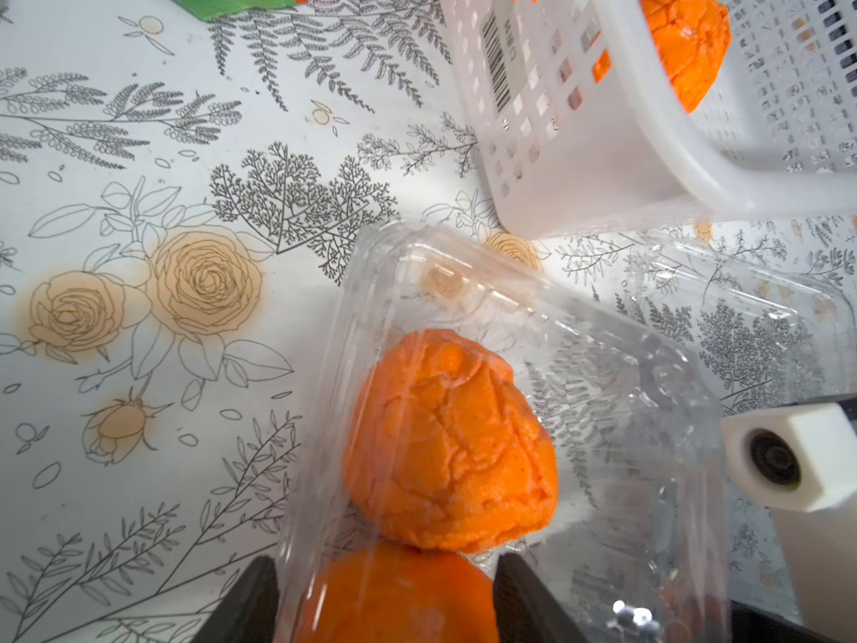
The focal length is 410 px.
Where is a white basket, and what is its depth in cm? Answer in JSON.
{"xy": [823, 127], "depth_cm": 29.4}
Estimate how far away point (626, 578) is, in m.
0.195
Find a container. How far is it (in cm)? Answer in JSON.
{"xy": [632, 544], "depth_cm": 20.0}
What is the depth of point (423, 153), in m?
0.205
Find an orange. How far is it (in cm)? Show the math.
Position in the image: (450, 467)
Opposite edges: (354, 420), (556, 466)
Apparent span = sqrt((556 - 354)**2 + (466 - 420)**2) = 207 px
True span ~ 6.6 cm
Depth = focal length * true span / apparent span = 410 * 6.6 / 207 = 13.1 cm
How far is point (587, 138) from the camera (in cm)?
13.3
